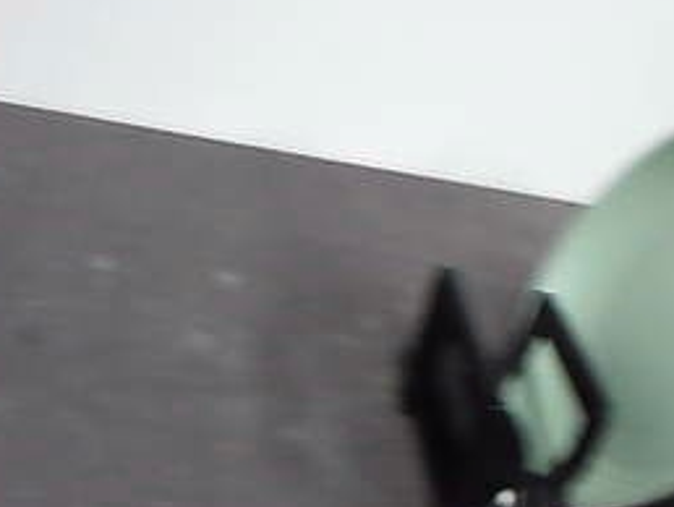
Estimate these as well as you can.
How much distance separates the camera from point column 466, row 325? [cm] 53.0 centimeters.
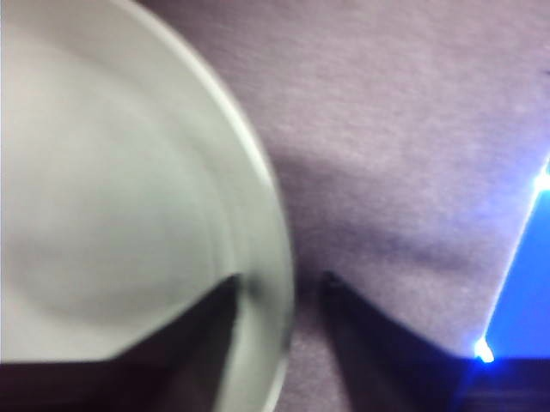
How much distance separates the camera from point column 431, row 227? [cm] 13.2 centimeters.
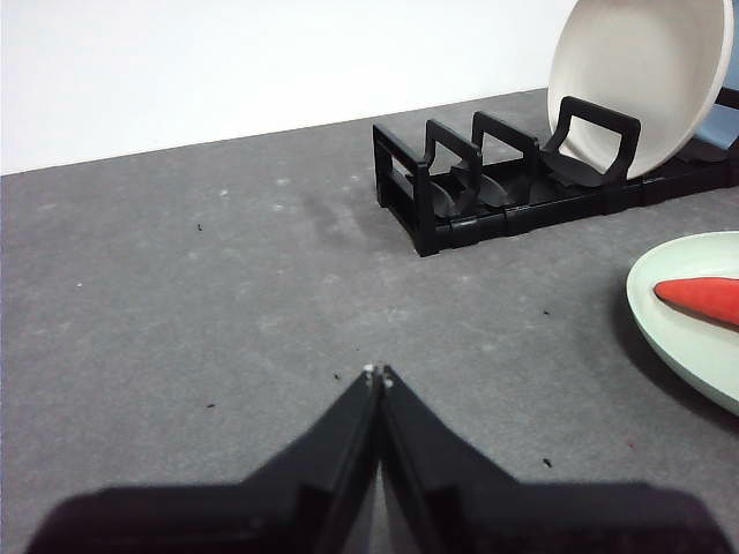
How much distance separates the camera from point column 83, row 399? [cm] 30.9 centimeters.
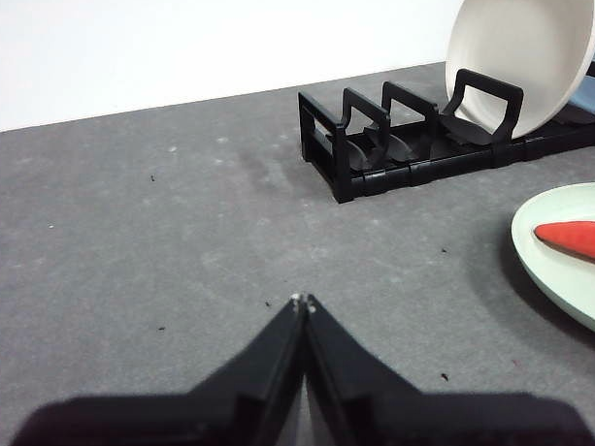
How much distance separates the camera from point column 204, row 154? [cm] 54.6 centimeters.
